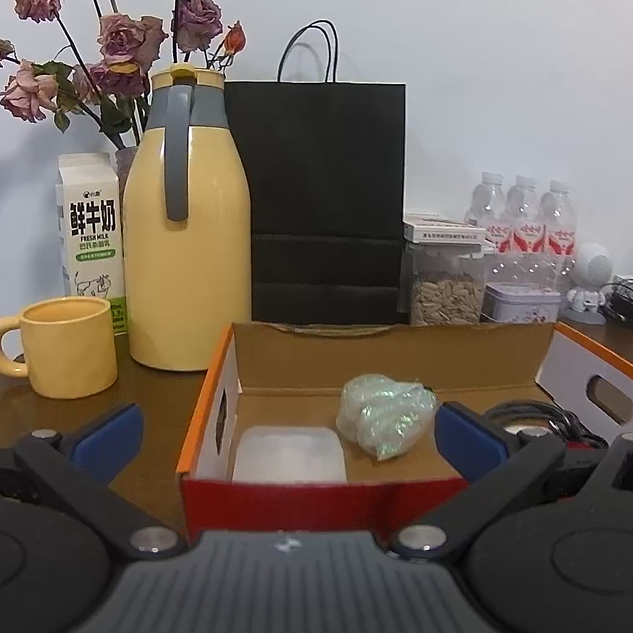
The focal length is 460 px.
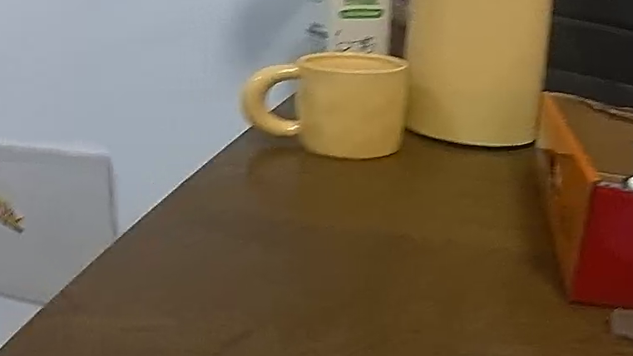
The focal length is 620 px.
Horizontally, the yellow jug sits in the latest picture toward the right.
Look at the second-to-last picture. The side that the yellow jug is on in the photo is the left.
